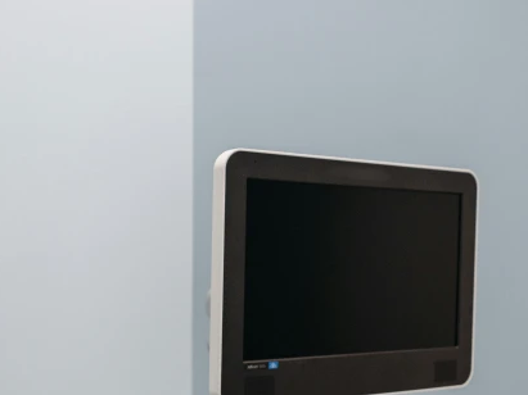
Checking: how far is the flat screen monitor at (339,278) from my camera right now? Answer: 2.741m
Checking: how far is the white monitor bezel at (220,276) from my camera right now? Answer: 2.564m
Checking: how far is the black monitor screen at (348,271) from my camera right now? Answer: 2.751m
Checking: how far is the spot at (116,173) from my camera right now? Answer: 3.154m
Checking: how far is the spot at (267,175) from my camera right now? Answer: 2.598m
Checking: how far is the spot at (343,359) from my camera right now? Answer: 2.755m
